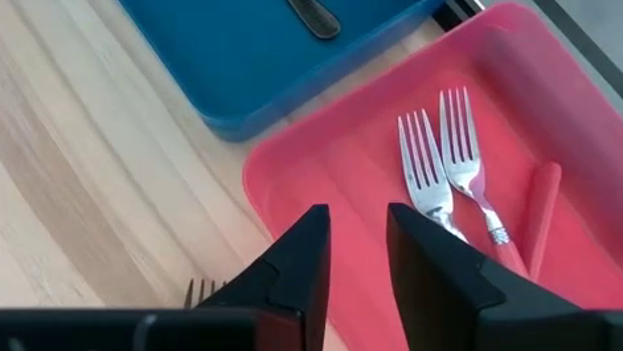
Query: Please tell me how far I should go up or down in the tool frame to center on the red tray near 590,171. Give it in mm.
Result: 48mm down.
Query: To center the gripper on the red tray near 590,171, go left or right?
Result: Right.
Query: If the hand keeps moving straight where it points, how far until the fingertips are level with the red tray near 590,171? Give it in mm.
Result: 138mm.
